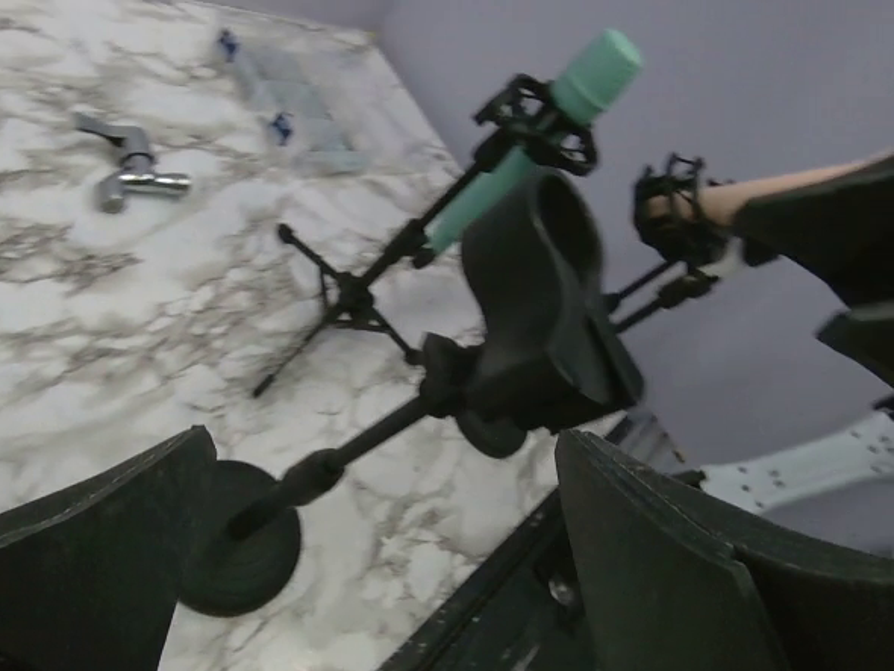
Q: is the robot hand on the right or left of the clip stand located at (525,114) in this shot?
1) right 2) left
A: 2
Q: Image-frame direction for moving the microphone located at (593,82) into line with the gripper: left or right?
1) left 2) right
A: 1
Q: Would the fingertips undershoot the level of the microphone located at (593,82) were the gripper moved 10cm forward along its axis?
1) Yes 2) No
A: 1
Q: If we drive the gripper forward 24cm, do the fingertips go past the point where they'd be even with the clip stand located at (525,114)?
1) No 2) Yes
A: 1
